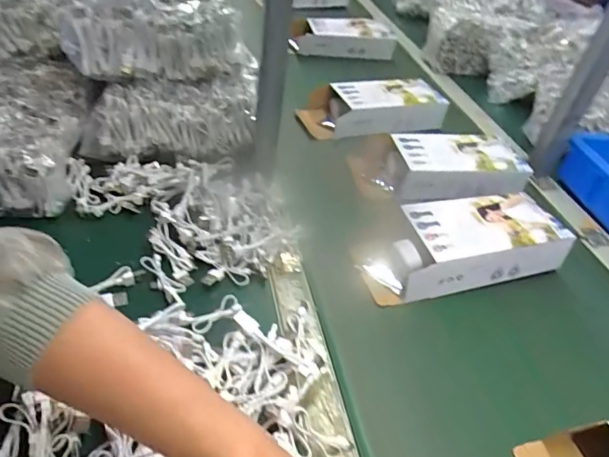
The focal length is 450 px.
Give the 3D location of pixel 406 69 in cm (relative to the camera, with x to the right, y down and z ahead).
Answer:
(22.9, -35.6, 100.9)

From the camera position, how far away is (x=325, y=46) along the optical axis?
0.993 metres

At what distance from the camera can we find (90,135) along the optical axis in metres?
0.587

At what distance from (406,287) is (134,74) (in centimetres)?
43.0

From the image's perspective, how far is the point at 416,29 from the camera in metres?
1.312

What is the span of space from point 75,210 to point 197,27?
0.915 feet

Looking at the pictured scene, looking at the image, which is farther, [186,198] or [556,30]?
[556,30]

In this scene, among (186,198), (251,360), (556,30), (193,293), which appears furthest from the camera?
(556,30)

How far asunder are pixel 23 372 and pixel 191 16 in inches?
18.33

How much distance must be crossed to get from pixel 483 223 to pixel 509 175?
0.143m

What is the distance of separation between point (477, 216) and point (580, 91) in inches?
10.53

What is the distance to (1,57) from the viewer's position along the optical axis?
23.37 inches

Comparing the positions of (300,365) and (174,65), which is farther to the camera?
(174,65)

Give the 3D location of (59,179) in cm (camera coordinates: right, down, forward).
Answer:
(-27.8, -5.6, 51.1)

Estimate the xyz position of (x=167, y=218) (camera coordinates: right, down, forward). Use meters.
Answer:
(-0.156, -0.012, 0.513)

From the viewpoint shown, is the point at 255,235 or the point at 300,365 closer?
the point at 300,365

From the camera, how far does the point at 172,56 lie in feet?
1.884

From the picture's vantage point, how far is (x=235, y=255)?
49.0 cm

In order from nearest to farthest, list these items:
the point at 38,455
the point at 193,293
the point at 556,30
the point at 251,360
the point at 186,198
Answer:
the point at 38,455, the point at 251,360, the point at 193,293, the point at 186,198, the point at 556,30

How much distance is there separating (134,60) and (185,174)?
6.11 inches

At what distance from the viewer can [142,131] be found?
1.973 feet

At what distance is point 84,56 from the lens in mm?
548

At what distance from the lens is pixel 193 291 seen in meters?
0.475
